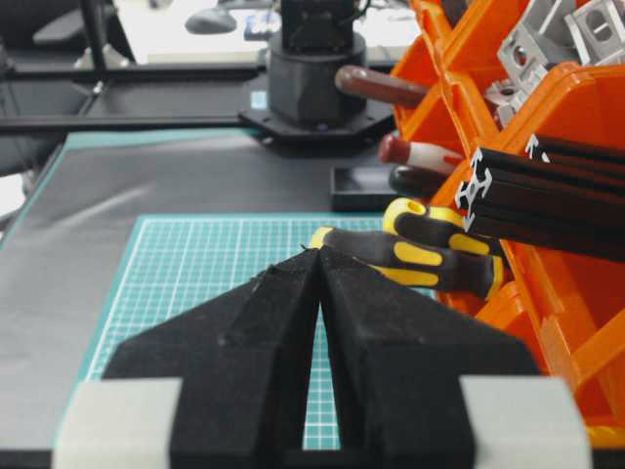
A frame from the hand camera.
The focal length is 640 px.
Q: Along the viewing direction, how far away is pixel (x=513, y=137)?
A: Roughly 23.1cm.
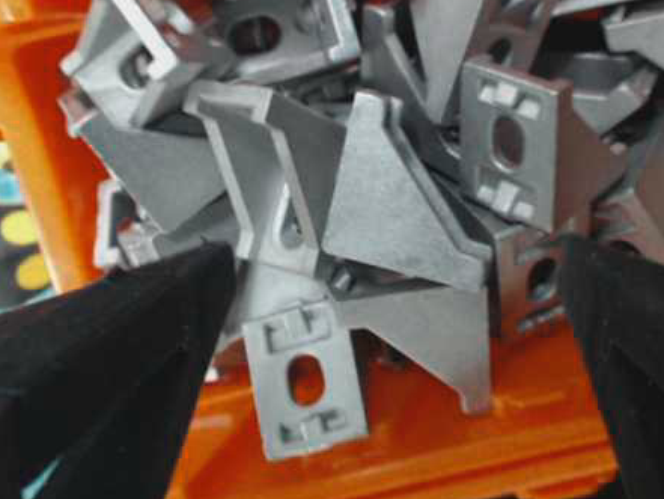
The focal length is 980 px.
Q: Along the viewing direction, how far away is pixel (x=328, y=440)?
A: Roughly 17.8cm.
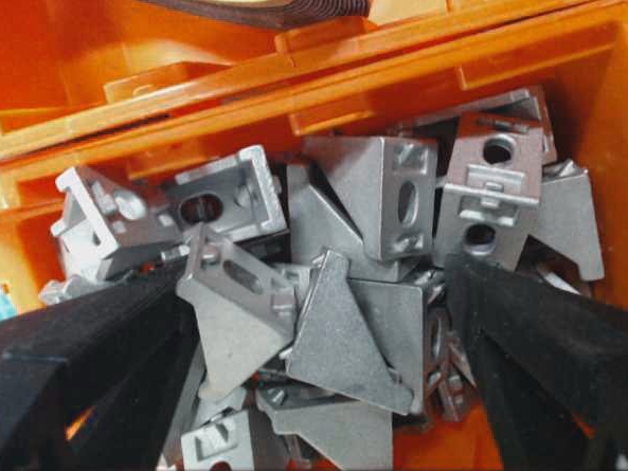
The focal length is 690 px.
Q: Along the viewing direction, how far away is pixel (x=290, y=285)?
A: Roughly 15.1cm.
